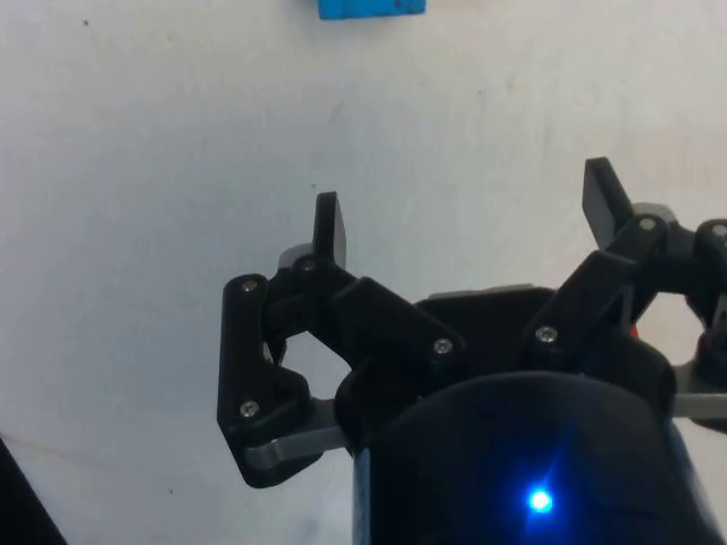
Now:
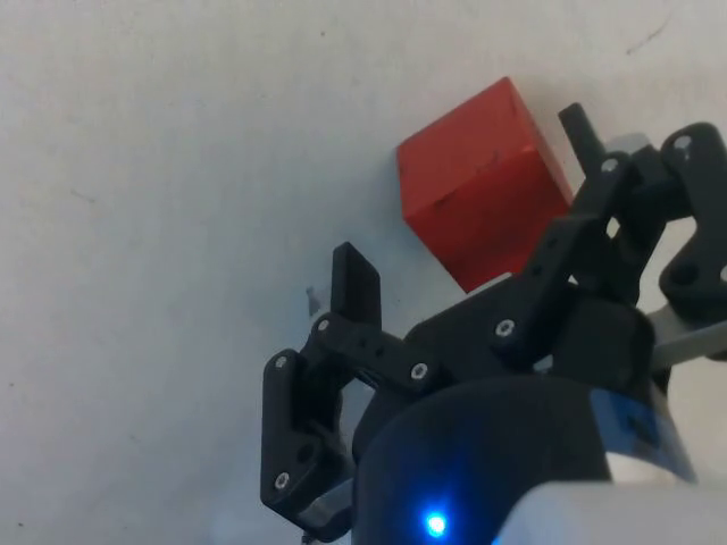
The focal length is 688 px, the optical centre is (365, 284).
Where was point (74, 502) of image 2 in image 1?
[222, 479]
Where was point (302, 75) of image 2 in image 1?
[506, 251]
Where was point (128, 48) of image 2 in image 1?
[422, 222]
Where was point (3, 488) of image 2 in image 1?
[178, 462]
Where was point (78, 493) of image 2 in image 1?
[230, 473]
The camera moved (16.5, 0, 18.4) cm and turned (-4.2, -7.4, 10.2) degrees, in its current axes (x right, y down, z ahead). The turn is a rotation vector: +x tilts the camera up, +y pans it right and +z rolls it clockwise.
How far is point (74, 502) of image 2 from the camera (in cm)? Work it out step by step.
Match in image 1: (222, 479)
Lens distortion: small
Corrected for the turn = (222, 479) rotated by (4.2, 7.4, -10.2) degrees = (345, 437)
Parallax in x = 345 - 74 = 271 px
Pixels from centre = 345 - 365 = -20 px
Depth = (focal length × move right - pixels from centre × move ahead) / parallax = (688 × 16.5 - (-20) × 18.4) / 271 = (11352 - (-368)) / 271 = 11720 / 271 = 43.2 cm
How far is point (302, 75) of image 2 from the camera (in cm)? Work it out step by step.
Match in image 1: (506, 251)
Lens distortion: small
Corrected for the turn = (506, 251) rotated by (4.2, 7.4, -10.2) degrees = (590, 165)
Parallax in x = 590 - 302 = 288 px
Pixels from centre = 590 - 365 = 225 px
Depth = (focal length × move right - pixels from centre × move ahead) / parallax = (688 × 16.5 - 225 × 18.4) / 288 = (11352 - 4140) / 288 = 7212 / 288 = 25.0 cm
